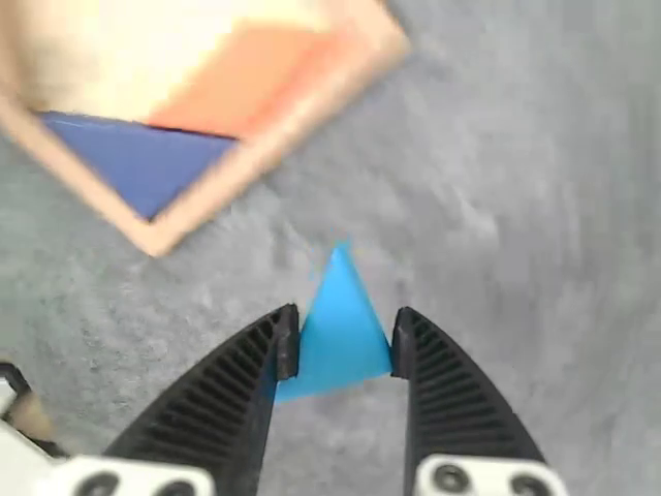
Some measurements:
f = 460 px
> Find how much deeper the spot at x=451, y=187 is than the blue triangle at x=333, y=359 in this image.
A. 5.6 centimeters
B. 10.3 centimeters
A
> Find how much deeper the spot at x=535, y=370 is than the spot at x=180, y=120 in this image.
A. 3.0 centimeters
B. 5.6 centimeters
B
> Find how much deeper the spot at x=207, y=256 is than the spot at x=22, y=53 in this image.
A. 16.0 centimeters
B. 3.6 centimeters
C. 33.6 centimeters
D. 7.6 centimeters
B
